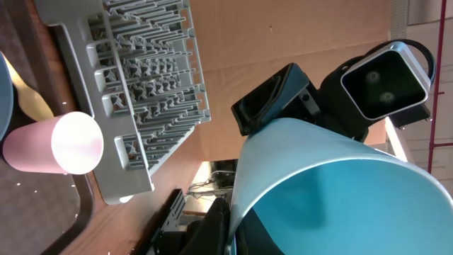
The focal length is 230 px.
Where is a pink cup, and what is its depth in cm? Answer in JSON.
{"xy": [55, 146], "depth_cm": 24.6}
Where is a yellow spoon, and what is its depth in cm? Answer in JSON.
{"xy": [33, 105], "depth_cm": 30.3}
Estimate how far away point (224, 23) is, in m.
0.88
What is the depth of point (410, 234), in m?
0.09
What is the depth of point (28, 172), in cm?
29.5
